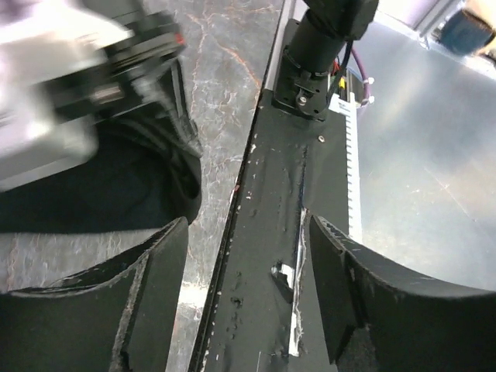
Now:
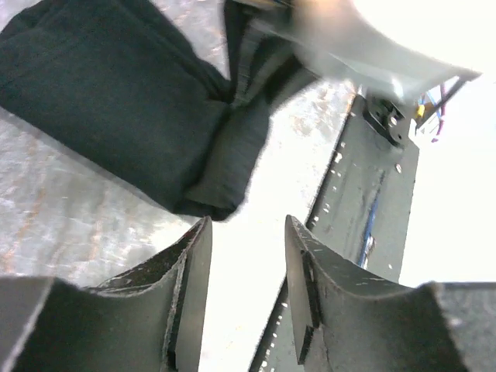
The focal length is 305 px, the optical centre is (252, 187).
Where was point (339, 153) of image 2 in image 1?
[253, 144]
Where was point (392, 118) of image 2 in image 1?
[301, 97]
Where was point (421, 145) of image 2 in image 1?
[348, 112]
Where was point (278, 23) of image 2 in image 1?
moved
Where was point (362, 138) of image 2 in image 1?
[276, 124]
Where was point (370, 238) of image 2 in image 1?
[304, 209]
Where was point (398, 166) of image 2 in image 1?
[321, 137]
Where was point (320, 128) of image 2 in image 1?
[226, 128]
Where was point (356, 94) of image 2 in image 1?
[263, 89]
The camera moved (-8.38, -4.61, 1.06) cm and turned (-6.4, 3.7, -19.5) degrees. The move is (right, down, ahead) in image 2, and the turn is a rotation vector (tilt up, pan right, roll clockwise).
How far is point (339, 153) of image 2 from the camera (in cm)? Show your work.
Same point in image 1: (253, 144)
Lens distortion: small
With the camera's turn undone = (253, 144) rotated by (6.4, -3.7, 19.5) degrees = (254, 109)
Parallax in x = 254 - 339 = -85 px
Pixels from centre = 254 - 252 = 2 px
Depth = (focal length × move right - pixels from centre × move ahead) / parallax = (305 × (-8.38) - 2 × 1.06) / (-85) = (-2555.9 - 2.12) / (-85) = -2558.02 / (-85) = 30.1 cm
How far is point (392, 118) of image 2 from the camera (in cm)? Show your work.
Same point in image 1: (301, 97)
Lens distortion: small
With the camera's turn undone = (301, 97) rotated by (6.4, -3.7, 19.5) degrees = (316, 80)
Parallax in x = 316 - 392 = -76 px
Pixels from centre = 316 - 252 = 64 px
Depth = (focal length × move right - pixels from centre × move ahead) / parallax = (305 × (-8.38) - 64 × 1.06) / (-76) = (-2555.9 - 67.84) / (-76) = -2623.74 / (-76) = 34.5 cm
